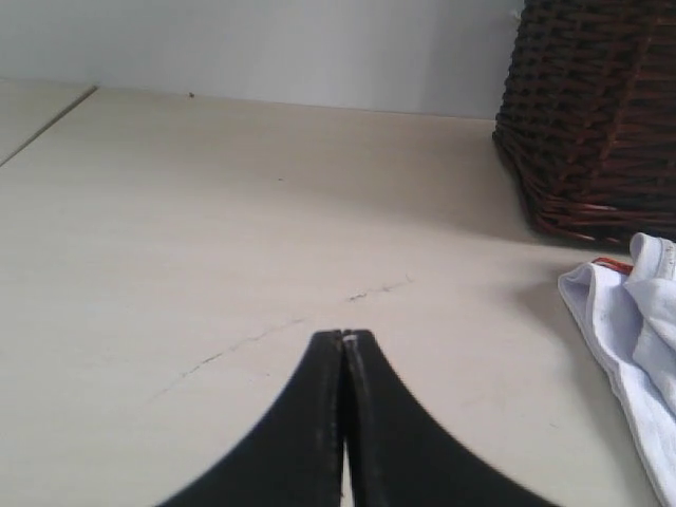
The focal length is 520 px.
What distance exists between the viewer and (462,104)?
2.145 feet

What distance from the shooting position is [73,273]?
15.37 inches

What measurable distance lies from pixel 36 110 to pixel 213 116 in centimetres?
20.4

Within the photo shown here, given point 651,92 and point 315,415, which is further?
point 651,92

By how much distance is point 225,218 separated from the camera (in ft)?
1.500

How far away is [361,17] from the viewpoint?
1.985 ft

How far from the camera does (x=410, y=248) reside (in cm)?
43.4

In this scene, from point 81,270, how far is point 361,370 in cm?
35.6

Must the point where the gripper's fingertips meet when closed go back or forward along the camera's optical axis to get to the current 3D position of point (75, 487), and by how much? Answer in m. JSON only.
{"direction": "forward", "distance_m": 0.142}

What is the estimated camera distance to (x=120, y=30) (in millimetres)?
643

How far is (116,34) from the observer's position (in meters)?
0.646

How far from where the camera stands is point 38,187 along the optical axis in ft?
1.583

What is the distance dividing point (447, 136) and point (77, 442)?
48.3 centimetres

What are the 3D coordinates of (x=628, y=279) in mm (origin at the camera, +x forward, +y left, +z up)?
(372, -207, -35)

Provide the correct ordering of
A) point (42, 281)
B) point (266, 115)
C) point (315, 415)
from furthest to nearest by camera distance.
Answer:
point (266, 115) > point (42, 281) > point (315, 415)

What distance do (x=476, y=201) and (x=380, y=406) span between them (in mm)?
439

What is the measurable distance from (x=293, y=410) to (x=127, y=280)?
0.338 metres

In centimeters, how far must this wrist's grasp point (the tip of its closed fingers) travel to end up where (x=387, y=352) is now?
23.0

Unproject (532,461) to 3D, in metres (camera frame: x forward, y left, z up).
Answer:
(0.285, -0.107, -0.126)

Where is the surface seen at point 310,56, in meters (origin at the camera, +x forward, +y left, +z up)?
(0.637, 0.032, 0.212)

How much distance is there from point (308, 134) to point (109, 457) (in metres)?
0.408

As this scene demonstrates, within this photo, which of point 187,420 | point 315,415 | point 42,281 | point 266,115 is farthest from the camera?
point 266,115

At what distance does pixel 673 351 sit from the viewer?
0.329m

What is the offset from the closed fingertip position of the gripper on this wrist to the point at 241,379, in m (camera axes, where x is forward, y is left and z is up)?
(0.199, 0.059, -0.060)

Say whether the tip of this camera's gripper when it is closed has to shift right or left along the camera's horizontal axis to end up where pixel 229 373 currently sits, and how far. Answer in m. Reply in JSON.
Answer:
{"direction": "left", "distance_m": 0.067}

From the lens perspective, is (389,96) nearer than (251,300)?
No

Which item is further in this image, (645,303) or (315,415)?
(645,303)
